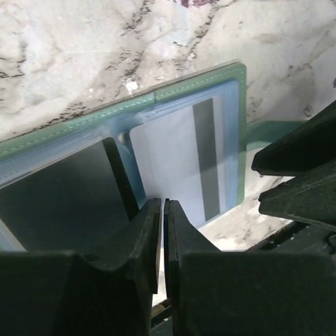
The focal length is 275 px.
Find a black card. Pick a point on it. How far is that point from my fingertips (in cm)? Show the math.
Where the fingertips would meet: at (163, 206), depth ≈ 14.9 cm
Black card: at (54, 202), depth ≈ 12.2 cm
Forward = object depth − fingertip depth = 12.2 − 14.9 = -2.7 cm
Right of the fingertips ≈ -4.7 cm
Down from the fingertips ≈ -0.5 cm
Straight-line distance = √(forward² + right² + down²) = √((-2.7)² + (-4.7)² + (-0.5)²) = 5.4 cm
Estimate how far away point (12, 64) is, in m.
0.100
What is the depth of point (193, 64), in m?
0.140
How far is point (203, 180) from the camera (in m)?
0.172
